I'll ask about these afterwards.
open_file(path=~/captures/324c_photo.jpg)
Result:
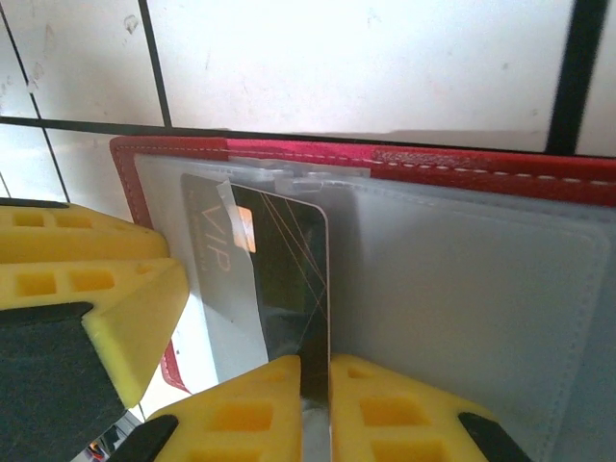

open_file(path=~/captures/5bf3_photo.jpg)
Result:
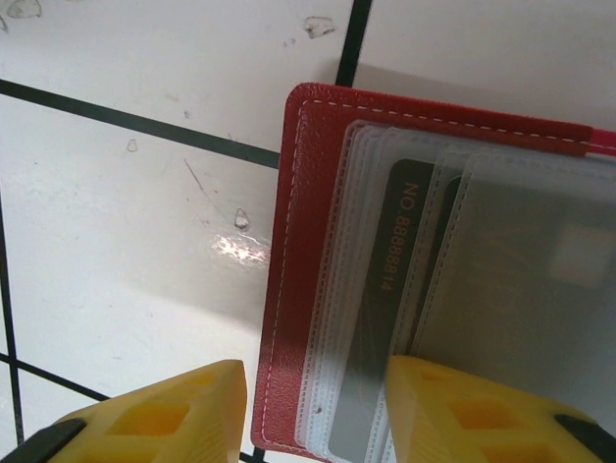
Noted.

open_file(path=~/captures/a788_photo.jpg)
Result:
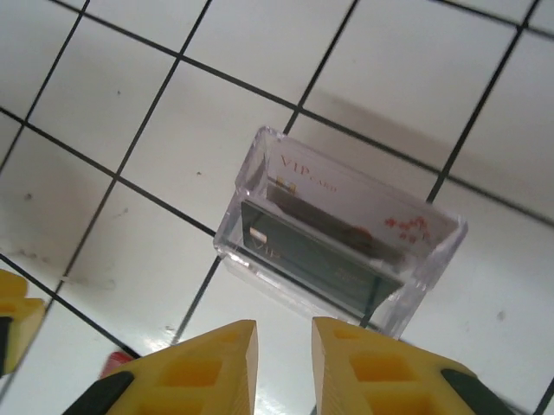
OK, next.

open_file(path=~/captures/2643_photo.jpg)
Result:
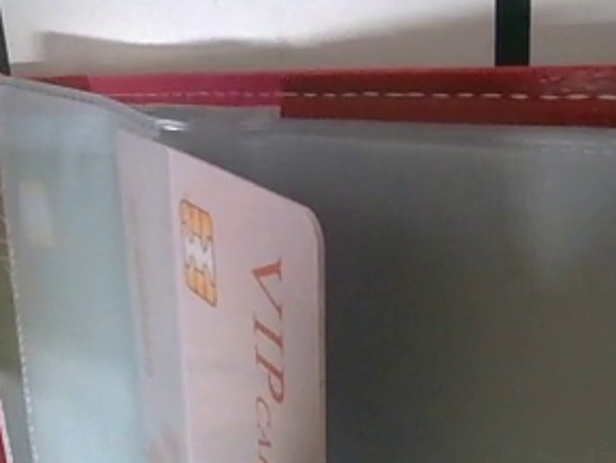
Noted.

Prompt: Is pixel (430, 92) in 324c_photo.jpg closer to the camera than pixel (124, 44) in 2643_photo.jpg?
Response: yes

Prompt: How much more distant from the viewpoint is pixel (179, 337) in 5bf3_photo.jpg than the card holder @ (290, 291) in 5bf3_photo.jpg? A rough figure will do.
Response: 1 inch

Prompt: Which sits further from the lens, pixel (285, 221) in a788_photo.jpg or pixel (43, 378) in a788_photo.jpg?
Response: pixel (43, 378) in a788_photo.jpg

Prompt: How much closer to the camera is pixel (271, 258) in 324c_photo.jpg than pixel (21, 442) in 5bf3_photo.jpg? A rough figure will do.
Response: 3 inches

